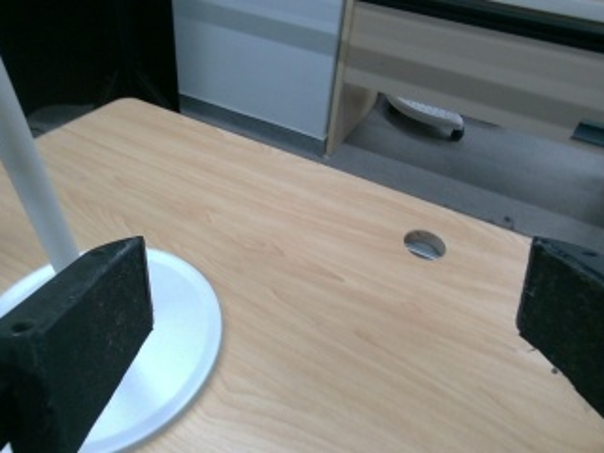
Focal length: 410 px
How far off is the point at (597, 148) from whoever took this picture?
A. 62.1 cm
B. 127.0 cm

B. 127.0 cm

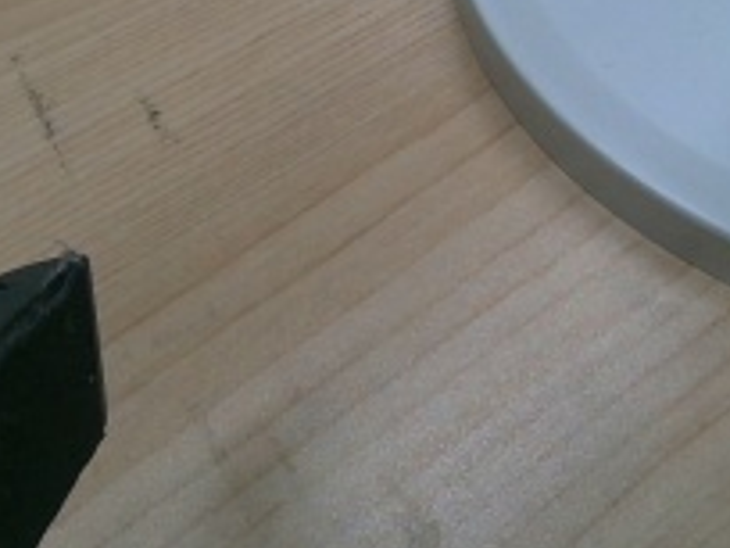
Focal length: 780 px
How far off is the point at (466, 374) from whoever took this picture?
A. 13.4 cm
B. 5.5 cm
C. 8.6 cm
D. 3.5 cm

A. 13.4 cm

